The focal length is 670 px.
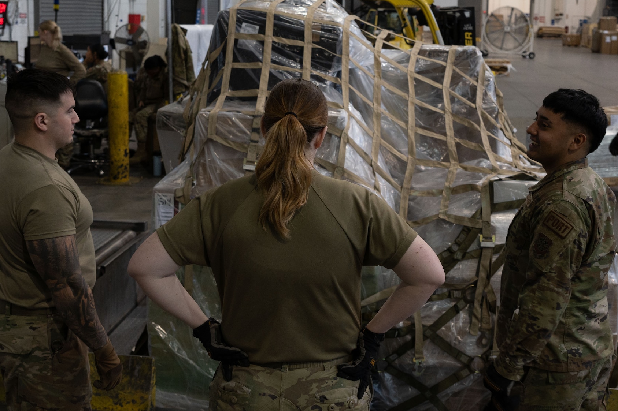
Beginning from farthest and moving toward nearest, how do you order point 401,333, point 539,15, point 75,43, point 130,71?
point 539,15, point 130,71, point 75,43, point 401,333

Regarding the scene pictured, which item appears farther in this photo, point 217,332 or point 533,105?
point 533,105

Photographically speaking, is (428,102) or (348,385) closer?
(348,385)

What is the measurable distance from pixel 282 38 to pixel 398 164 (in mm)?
1090

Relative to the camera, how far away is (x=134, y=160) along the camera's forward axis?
10.2 m

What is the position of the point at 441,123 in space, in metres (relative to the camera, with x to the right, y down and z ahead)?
(0.96, -0.60, 4.86)

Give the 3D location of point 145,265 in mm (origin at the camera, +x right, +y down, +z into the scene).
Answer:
(-465, 171, 1934)

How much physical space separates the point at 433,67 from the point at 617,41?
2931cm

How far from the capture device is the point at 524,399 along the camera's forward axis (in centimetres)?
243

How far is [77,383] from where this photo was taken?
8.39 ft

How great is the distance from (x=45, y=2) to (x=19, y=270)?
11720 millimetres

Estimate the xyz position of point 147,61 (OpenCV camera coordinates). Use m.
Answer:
(-2.21, -1.98, 9.30)

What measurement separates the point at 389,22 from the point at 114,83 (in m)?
10.3

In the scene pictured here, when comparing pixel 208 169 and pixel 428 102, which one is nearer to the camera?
pixel 208 169

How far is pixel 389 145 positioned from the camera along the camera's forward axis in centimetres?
408

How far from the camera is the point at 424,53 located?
5113 millimetres

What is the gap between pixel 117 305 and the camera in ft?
16.1

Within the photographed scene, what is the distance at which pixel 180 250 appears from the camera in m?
1.91

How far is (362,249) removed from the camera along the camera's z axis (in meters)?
1.86

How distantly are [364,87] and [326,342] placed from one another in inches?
110

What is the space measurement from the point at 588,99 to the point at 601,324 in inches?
31.6

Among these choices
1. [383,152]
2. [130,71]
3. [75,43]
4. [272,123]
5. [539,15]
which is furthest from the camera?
[539,15]

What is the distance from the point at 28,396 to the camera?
8.22 feet
